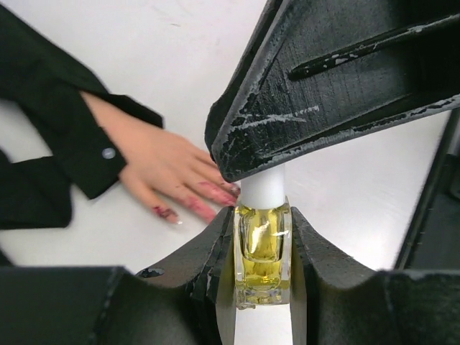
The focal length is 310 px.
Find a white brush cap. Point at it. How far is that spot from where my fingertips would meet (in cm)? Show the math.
Where the fingertips would meet: pixel (264, 214), depth ≈ 14.9 cm
White brush cap: pixel (261, 194), depth ≈ 10.9 cm
Ahead = object depth - fingertip depth = 10.9 - 14.9 = -4.0 cm
Right of the fingertips ≈ 0.0 cm
Down from the fingertips ≈ -1.2 cm
Straight-line distance = √(ahead² + right² + down²) = √((-4.0)² + 0.0² + (-1.2)²) = 4.2 cm
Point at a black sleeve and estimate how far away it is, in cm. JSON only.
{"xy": [16, 68], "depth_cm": 33.5}
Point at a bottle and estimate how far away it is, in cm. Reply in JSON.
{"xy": [261, 217], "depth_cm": 11.1}
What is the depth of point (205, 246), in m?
0.094
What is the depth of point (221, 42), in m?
0.454
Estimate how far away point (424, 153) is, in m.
0.432
